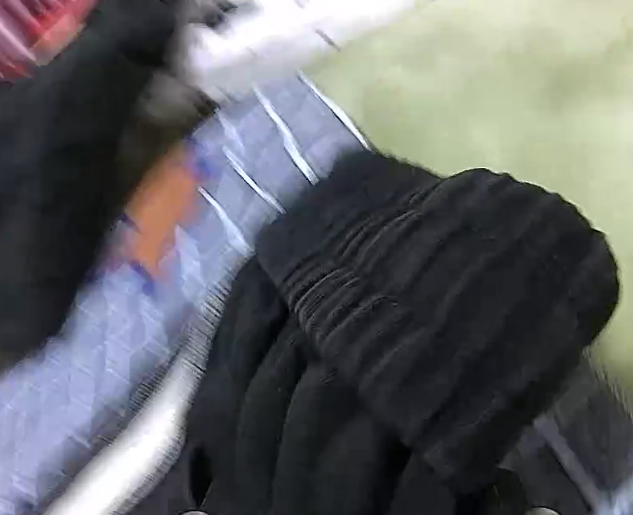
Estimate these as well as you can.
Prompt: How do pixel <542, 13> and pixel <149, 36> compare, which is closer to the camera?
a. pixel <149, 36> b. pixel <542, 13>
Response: b

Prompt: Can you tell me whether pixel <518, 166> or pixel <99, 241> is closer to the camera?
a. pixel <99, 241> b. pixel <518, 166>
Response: b

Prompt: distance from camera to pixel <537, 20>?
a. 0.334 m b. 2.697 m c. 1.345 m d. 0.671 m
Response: a

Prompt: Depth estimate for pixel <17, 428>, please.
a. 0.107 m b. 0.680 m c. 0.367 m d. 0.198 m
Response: c

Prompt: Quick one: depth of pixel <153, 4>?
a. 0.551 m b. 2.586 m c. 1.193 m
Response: a

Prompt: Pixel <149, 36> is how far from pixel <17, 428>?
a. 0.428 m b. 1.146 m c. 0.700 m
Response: a

